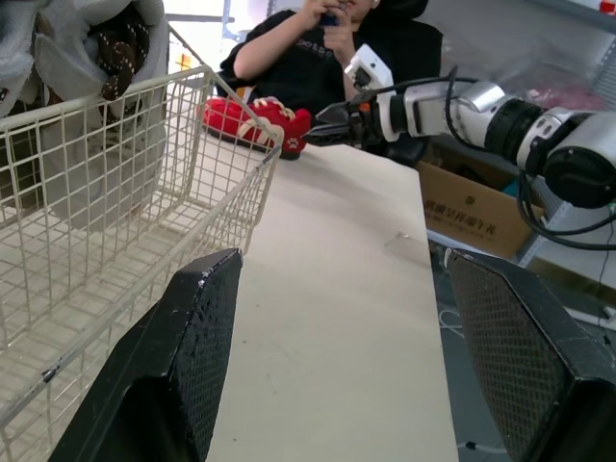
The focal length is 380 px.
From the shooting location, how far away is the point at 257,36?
1170 mm

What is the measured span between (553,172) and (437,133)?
5.57 inches

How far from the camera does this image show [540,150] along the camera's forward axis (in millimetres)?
359

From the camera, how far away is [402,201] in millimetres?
534

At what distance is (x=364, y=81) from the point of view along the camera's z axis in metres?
0.449

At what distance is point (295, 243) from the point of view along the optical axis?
1.232 ft

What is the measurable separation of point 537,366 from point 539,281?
1.8cm

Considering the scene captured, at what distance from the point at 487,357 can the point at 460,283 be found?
22 mm

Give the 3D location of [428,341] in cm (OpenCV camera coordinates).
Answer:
(10.2, 9.7, 32.3)

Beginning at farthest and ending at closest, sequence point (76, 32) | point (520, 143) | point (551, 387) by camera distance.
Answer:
point (520, 143) → point (76, 32) → point (551, 387)

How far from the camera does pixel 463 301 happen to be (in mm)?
93

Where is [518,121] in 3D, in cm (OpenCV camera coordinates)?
(20.7, -10.6, 37.3)

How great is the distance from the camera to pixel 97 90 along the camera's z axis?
0.581 ft

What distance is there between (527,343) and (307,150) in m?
0.534

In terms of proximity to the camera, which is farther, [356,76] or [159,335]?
[356,76]

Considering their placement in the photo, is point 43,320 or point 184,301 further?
point 43,320

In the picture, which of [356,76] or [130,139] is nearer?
[130,139]

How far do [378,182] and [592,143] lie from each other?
281 millimetres

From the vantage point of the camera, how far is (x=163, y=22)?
0.199 m

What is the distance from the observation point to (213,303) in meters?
0.076

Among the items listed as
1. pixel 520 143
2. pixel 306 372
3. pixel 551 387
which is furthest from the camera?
pixel 520 143

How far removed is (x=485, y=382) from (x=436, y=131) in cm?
41.4

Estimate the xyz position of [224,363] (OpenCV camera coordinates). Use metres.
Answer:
(-0.019, 0.030, 0.084)
